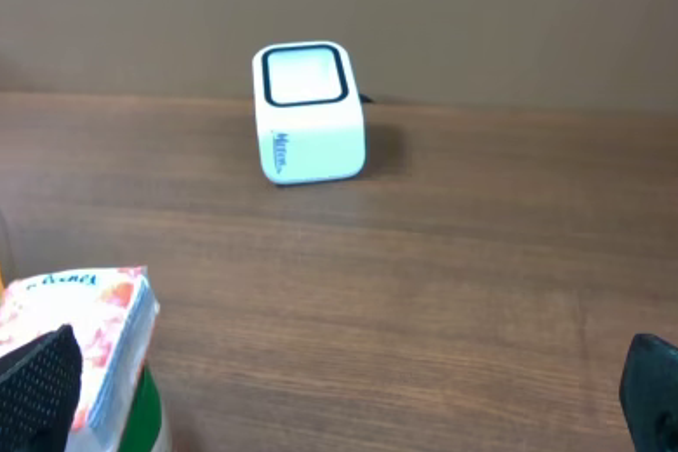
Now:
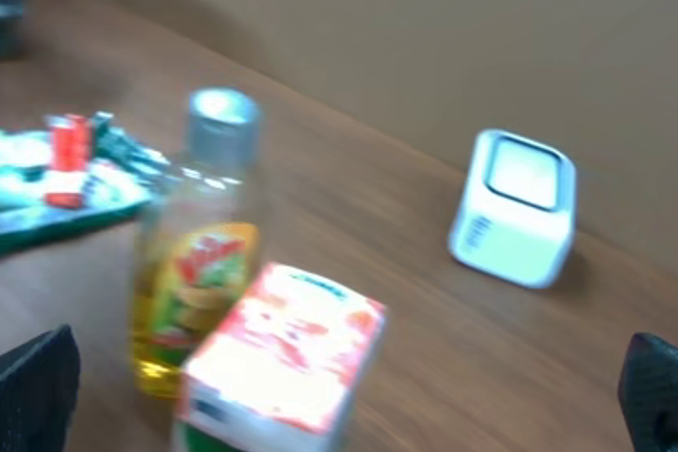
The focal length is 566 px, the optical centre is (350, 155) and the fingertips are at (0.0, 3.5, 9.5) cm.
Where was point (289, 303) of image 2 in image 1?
[20, 315]
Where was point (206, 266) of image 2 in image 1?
out of view
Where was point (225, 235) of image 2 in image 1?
out of view
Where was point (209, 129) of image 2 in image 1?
out of view
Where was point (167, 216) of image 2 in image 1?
out of view
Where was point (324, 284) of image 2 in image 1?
[73, 276]
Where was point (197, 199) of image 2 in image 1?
out of view
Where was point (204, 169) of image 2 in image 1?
out of view
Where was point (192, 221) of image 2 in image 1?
out of view
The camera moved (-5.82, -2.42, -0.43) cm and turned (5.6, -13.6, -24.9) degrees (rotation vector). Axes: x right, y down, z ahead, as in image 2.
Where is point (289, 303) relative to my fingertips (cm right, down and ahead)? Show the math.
Same point in image 1: (20, 315)
Lens distortion: small
Corrected for the turn = (20, 315) rotated by (-5.6, 13.6, 24.9) degrees = (130, 239)
Parallax in x = 130 - 289 = -159 px
Pixels from centre = 130 - 350 = -220 px
Depth = (focal length · move right - pixels from centre · move ahead) / parallax = (566 · (-5.82) - (-220) · (-0.43)) / (-159) = (-3294.12 - 94.6) / (-159) = -3388.72 / (-159) = 21.3 cm
Right of the camera = (x - centre x) · depth / focal length = (289 - 350) · 21.3 / 566 = -2.3 cm
Down from the camera = (y - centre y) · depth / focal length = (303 - 155) · 21.3 / 566 = 5.6 cm
Offset = (right, down, depth) - fingertips = (-2.3, 5.6, 21.3) - (0.0, 3.5, 9.5) = (-2.3, 2.1, 11.8) cm
Would closing now pinch that exact spot? no
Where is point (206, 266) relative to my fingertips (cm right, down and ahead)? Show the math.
Same point in image 1: out of view, so can't triangulate
Depth by eye ≈ 26.1 cm
Right of the camera = (x - centre x) · depth / focal length = (206 - 350) · 26.1 / 566 = -6.6 cm
Down from the camera = (y - centre y) · depth / focal length = (266 - 155) · 26.1 / 566 = 5.1 cm
Offset = (right, down, depth) - fingertips = (-6.6, 5.1, 26.1) - (0.0, 3.5, 9.5) = (-6.6, 1.6, 16.6) cm
Would closing now pinch that exact spot? no
